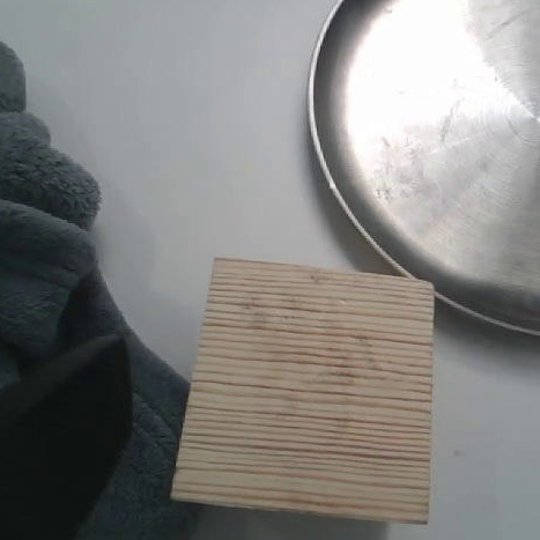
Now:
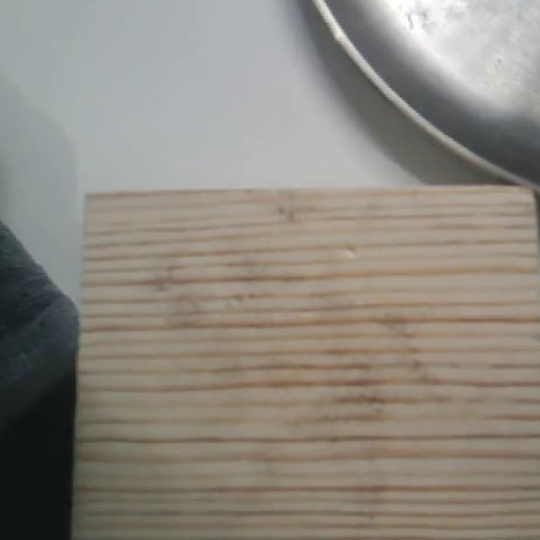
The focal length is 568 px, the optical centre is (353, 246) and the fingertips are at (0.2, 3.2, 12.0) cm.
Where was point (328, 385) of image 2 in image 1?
[326, 365]
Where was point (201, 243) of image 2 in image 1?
[270, 288]
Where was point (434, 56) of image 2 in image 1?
[391, 216]
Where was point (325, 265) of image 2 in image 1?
[331, 306]
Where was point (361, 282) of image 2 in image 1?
[347, 317]
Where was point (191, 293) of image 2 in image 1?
[262, 312]
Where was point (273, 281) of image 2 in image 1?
[304, 311]
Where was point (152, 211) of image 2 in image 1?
[247, 269]
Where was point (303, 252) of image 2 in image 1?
[320, 299]
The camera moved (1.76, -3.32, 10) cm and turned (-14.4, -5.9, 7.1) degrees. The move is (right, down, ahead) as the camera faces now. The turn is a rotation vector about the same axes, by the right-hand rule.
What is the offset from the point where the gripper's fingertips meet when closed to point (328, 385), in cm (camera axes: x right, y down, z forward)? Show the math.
In image 1: (326, 365)
Lens distortion: small
Without the rotation = (326, 365) rotated by (14.4, 5.9, -7.1) degrees = (391, 220)
Parallax in y = 220 - 385 = -165 px
Pixels from centre = 220 - 246 = -26 px
Depth = (focal length * move down - pixels from centre * move ahead) / parallax = (568 * (-3.32) - (-26) * 10) / (-165) = (-1885.76 - (-260)) / (-165) = -1625.76 / (-165) = 9.9 cm
Right of the camera = (x - centre x) * depth / focal length = (328 - 353) * 9.9 / 568 = -0.4 cm
Down from the camera = (y - centre y) * depth / focal length = (385 - 246) * 9.9 / 568 = 2.4 cm
From the fingertips = (right, down, depth) - fingertips = (-0.4, 2.4, 9.9) - (0.2, 3.2, 12.0) = (-0.6, -0.8, -2.1) cm
Is that point where the fingertips would close? maybe
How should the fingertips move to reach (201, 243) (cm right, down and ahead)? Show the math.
In image 1: (270, 288)
Lens distortion: small
Without the rotation = (270, 288) rotated by (14.4, 5.9, -7.1) degrees = (326, 151)
Parallax in x = 326 - 201 = 125 px
Pixels from centre = 326 - 353 = -27 px
Depth = (focal length * move right - pixels from centre * move ahead) / parallax = (568 * 1.76 - (-27) * 10) / 125 = (999.68 - (-270)) / 125 = 1269.68 / 125 = 10.2 cm
Right of the camera = (x - centre x) * depth / focal length = (201 - 353) * 10.2 / 568 = -2.7 cm
Down from the camera = (y - centre y) * depth / focal length = (243 - 246) * 10.2 / 568 = -0.1 cm
From the fingertips = (right, down, depth) - fingertips = (-2.7, -0.1, 10.2) - (0.2, 3.2, 12.0) = (-2.9, -3.3, -1.8) cm
Is that point where the fingertips would close? no
